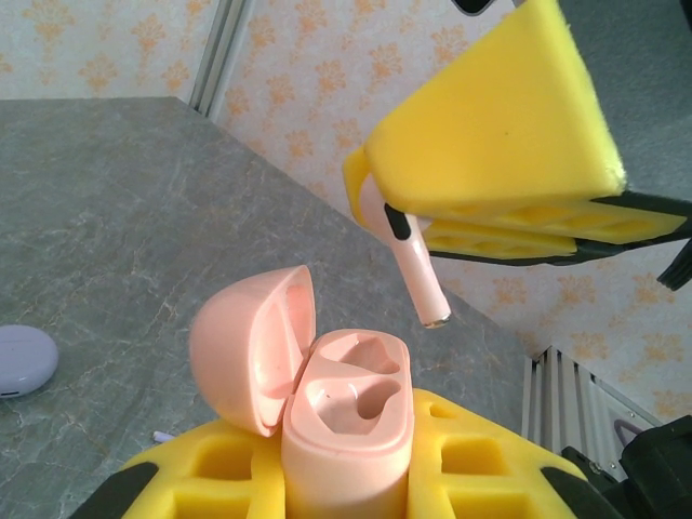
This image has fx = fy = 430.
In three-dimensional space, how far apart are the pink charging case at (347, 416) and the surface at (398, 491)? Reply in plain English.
I'd say 0.6 inches.

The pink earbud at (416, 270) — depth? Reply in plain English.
I'd say 3.0 inches.

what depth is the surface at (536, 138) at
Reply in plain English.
It's roughly 2.7 inches from the lens.

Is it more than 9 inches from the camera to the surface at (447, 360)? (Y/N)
Y

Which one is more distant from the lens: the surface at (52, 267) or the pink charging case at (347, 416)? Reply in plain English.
The surface at (52, 267) is more distant.

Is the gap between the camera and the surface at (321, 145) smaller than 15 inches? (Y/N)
N

